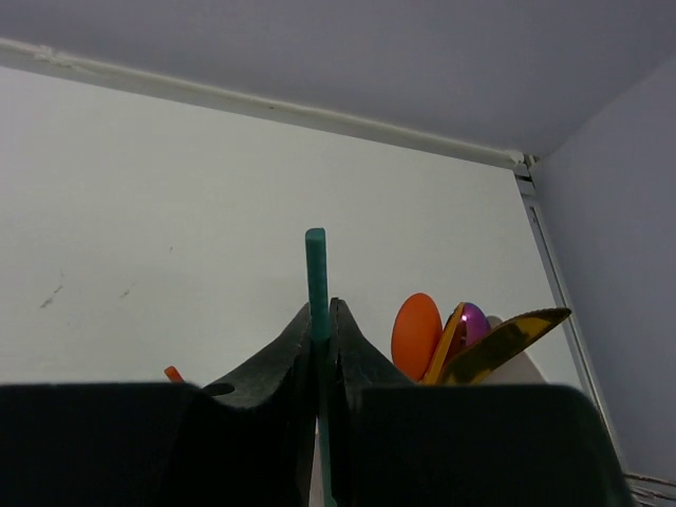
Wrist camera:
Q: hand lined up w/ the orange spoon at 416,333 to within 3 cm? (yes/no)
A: no
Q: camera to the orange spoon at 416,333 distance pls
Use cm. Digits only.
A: 18.6
